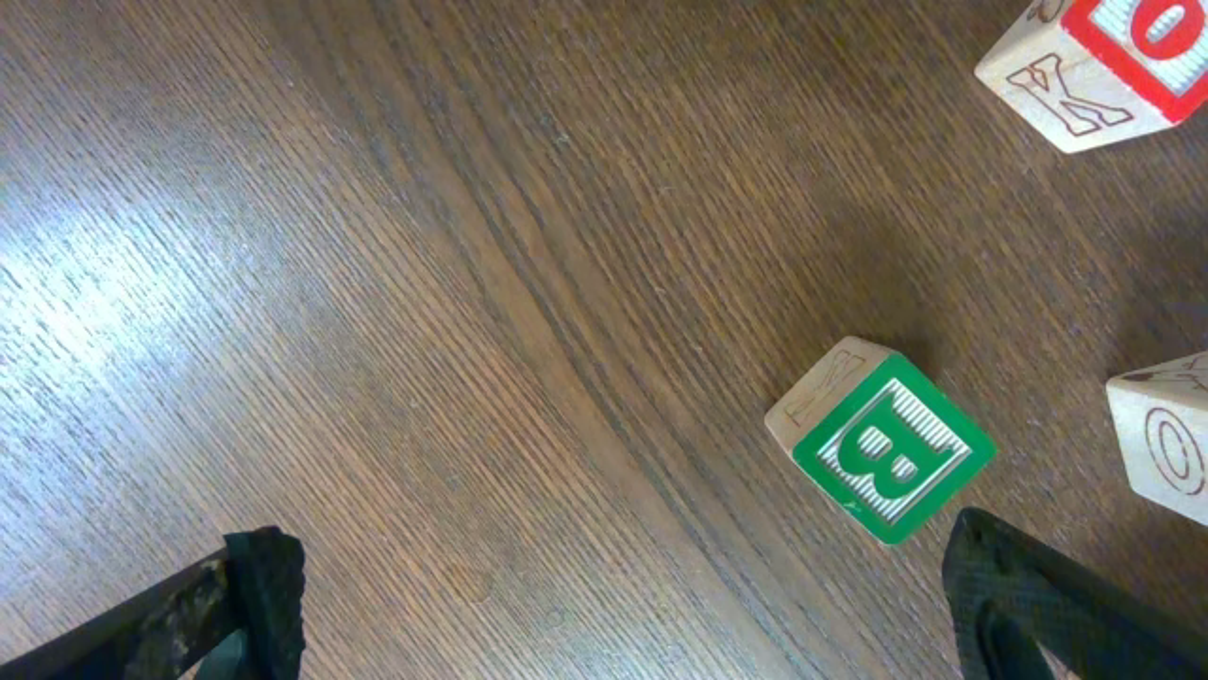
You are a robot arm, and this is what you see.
- Width of the cube @ (871, 431) please.
A) 0.4 inches B) 0.8 inches C) 1.5 inches
- C
- Give me the depth of the block @ (1097, 65).
A) 2.5 inches B) 4.4 inches C) 0.9 inches D) 1.5 inches
- B
- Give me the depth of the cube @ (871, 431).
A) 8.5 inches B) 4.8 inches
- B
